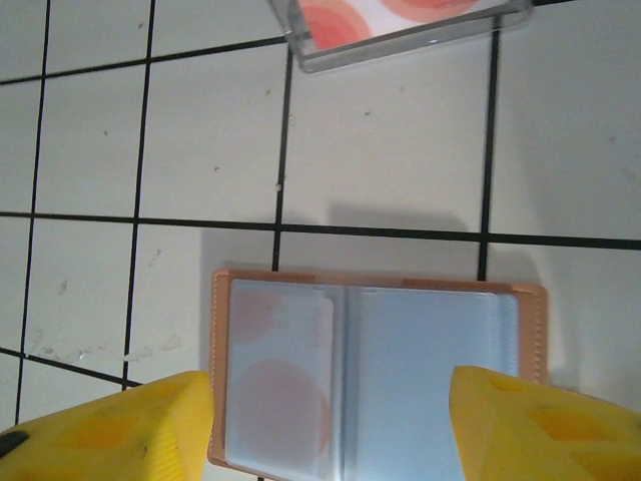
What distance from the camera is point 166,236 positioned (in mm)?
234

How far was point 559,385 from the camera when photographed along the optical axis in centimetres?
15.6

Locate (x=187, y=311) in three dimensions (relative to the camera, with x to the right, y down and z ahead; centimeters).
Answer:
(-7.6, 3.8, 22.6)

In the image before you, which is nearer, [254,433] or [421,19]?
[421,19]

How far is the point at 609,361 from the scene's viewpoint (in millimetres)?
150

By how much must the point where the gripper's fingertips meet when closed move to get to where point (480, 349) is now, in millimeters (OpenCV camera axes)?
(63, 8, 68)

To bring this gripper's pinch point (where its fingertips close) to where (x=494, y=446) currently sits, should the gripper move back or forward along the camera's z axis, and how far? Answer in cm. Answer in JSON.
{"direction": "back", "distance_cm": 2.3}

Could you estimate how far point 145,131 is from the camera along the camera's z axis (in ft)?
0.798

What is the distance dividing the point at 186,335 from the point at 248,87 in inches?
5.63

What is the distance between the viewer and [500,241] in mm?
166

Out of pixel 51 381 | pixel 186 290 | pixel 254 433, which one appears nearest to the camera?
pixel 254 433

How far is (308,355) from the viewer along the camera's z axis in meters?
0.188

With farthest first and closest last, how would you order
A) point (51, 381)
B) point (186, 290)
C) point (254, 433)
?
1. point (51, 381)
2. point (186, 290)
3. point (254, 433)

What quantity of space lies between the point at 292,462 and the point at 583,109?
0.200 meters

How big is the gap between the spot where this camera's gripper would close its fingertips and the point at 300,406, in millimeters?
105

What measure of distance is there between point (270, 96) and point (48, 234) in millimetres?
190

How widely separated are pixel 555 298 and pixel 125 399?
0.511 feet

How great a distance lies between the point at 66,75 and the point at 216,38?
12.7 centimetres

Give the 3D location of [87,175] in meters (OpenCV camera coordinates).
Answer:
(-0.155, -0.046, 0.261)

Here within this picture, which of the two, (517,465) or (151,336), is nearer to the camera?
(517,465)

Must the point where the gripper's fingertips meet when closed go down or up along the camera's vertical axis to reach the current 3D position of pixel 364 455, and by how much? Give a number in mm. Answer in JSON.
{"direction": "down", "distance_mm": 59}

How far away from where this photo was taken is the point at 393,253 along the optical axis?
7.21 inches

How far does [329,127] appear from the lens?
197mm

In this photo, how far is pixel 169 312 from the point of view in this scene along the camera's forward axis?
0.231 meters

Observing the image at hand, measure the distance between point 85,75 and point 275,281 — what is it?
0.201 m

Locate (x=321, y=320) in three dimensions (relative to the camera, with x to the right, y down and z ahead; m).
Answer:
(0.000, 0.036, 0.187)
